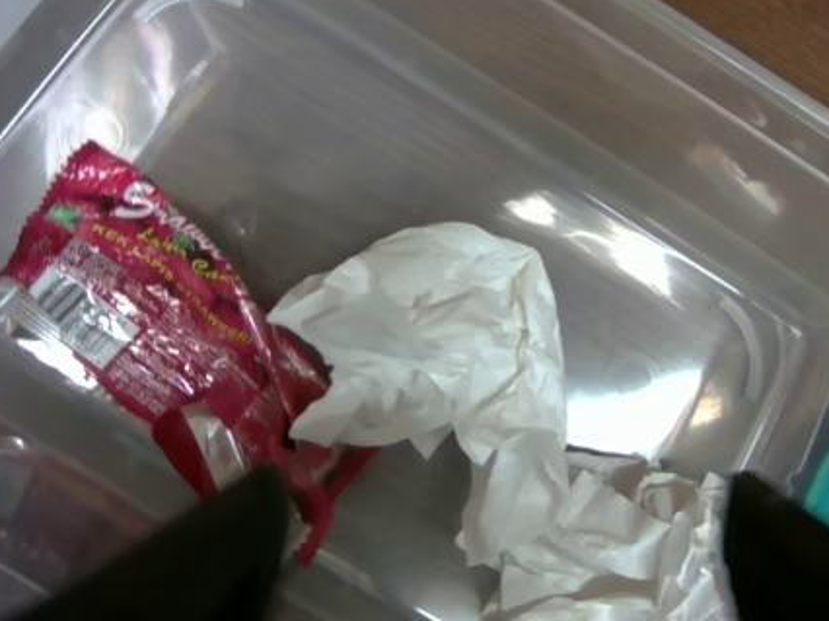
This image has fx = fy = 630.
The separation between the fingertips and the white napkin at (425, 318) measures 10.7 cm.
